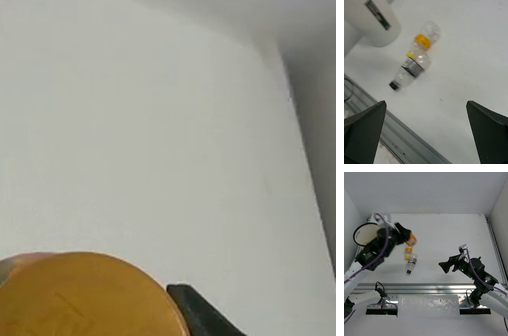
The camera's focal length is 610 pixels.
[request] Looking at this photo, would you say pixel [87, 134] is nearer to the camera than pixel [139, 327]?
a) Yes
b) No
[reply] b
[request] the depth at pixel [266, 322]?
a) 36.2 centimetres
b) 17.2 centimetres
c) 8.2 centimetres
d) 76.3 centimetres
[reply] d
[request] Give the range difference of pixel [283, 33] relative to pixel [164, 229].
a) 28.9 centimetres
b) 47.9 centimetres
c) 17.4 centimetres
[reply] a
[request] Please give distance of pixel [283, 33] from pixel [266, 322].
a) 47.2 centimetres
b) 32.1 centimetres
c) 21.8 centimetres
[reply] a
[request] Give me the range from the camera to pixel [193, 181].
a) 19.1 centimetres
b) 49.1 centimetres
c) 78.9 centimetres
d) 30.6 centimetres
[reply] c
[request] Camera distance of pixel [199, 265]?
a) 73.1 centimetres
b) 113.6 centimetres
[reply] a
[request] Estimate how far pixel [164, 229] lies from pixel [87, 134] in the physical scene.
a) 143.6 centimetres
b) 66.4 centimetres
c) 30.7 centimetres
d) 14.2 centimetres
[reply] d
